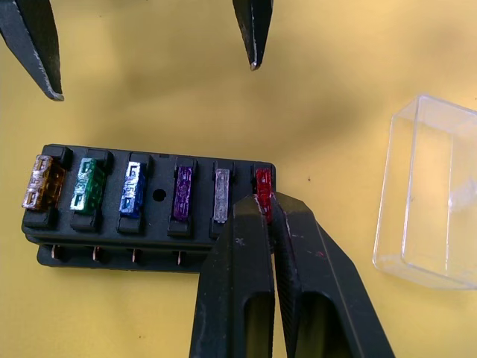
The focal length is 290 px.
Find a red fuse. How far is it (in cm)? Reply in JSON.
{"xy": [264, 174], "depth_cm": 10.9}
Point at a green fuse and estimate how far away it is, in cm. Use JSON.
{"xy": [90, 179], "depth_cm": 10.1}
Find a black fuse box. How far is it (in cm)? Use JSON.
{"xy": [103, 239], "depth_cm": 10.2}
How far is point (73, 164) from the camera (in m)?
0.111
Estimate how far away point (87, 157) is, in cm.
10.8
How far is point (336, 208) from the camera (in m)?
0.144
